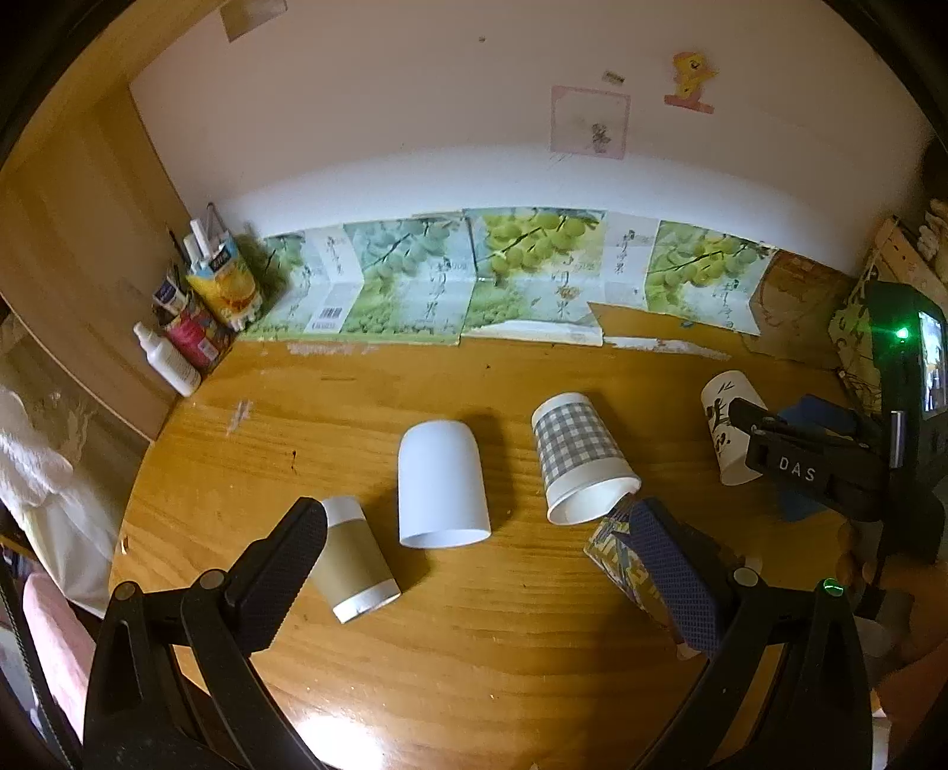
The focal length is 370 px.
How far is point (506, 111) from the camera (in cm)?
25.7
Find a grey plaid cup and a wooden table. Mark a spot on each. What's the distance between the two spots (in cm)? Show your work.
Grey plaid cup: pixel (579, 458), depth ≈ 23.5 cm
Wooden table: pixel (474, 651), depth ≈ 22.5 cm
Offset across the image ≈ 16.6 cm
Depth offset = 23.5 - 22.5 = 1.0 cm
Straight-line distance = √(offset across the image² + depth offset²) = √(16.6² + 1.0²) = 16.6 cm
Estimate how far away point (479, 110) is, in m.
0.260
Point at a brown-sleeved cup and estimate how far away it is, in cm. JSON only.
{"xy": [353, 560], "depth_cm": 22.3}
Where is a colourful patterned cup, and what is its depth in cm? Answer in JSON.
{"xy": [620, 560], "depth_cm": 20.5}
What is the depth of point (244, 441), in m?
0.353
